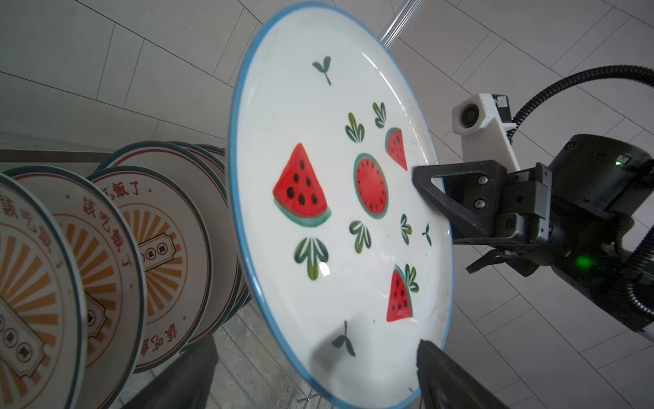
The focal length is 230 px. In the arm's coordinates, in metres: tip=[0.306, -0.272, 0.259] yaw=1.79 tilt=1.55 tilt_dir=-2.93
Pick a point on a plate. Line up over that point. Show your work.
Plate: pixel (346, 242)
Spot straight below the gripper: (314, 350)
Offset right in the image ~ 0.003 m
Offset up in the image ~ 0.044 m
Image right, in the arm's axes = (cos(yaw), sin(yaw)) = (cos(1.79), sin(1.79)) = (-0.217, 0.976)
Image up, in the arm's axes = (-sin(yaw), cos(yaw)) = (-0.976, -0.217)
Move = offset right * image right + offset up * image up = 0.003 * (-0.217, 0.976) + 0.044 * (-0.976, -0.217) = (-0.044, -0.007) m
New position = tip + move = (0.306, -0.272) + (-0.044, -0.007) = (0.262, -0.279) m
Length of the move = sqrt((-0.044)**2 + (-0.007)**2) = 0.045 m
Lined up before moving (within 0.02 m)? 0.045 >= 0.02, so no
